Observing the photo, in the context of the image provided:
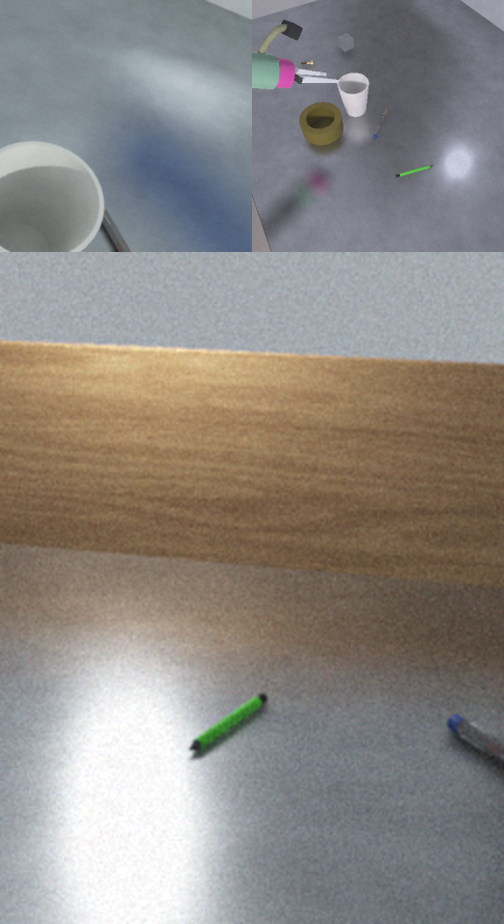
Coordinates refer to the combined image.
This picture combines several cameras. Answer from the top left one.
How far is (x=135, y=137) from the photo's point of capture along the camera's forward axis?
42.4 cm

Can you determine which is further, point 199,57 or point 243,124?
point 199,57

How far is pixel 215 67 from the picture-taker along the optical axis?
60.0 cm

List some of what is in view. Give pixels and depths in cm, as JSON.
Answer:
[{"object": "pencil", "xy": [114, 232], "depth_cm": 32.1}, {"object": "cup", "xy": [34, 200], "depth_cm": 27.8}]

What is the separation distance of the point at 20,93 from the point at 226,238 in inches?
11.08

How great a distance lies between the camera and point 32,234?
0.297 metres

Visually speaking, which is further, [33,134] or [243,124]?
[243,124]

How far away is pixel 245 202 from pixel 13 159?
29.5 centimetres

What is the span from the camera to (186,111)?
1.620ft

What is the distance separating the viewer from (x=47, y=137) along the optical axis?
0.374 m

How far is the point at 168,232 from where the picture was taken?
35.5 cm

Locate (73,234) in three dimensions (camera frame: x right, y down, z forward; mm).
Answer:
(-38, 79, 252)

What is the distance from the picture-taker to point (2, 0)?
504mm

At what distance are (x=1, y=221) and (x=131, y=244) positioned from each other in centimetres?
12.3

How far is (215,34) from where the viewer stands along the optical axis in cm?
68.0

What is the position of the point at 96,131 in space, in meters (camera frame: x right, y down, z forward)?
(-0.035, 0.007, 0.406)

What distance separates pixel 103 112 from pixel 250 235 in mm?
218

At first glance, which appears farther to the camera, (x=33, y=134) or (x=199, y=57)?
(x=199, y=57)
